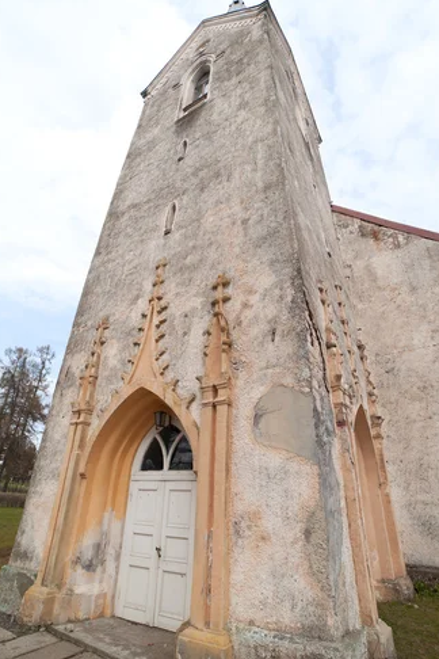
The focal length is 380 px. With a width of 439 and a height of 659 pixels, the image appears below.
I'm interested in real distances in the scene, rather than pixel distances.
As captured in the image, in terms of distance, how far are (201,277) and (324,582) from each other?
3.99 metres

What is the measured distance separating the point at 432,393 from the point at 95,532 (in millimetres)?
6862

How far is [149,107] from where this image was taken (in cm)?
1038

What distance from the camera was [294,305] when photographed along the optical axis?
4318mm

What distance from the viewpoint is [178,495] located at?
5.22 m

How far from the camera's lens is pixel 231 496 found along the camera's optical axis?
12.8 feet

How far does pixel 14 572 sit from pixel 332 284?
270 inches

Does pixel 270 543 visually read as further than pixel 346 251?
No

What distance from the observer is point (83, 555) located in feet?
17.4

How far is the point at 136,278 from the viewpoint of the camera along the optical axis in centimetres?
684

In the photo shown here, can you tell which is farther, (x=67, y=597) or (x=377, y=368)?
(x=377, y=368)

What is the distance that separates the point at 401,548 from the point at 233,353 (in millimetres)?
5711

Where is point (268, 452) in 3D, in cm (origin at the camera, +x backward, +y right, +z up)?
(-385, 51, -125)

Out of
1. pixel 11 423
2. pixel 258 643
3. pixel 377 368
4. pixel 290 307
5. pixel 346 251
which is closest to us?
pixel 258 643

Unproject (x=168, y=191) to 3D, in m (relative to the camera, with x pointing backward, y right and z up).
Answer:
(-7.54, -1.01, 2.75)

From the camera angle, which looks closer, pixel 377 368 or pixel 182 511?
pixel 182 511

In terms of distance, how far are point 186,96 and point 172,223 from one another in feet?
15.2

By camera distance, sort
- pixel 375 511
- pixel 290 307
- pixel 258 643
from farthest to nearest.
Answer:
pixel 375 511 → pixel 290 307 → pixel 258 643

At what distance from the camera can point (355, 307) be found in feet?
31.2

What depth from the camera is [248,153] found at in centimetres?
629

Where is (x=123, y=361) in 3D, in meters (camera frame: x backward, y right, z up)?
(-6.04, -1.52, -0.50)

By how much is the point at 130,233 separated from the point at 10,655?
653 centimetres

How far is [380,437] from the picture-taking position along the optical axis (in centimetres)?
736
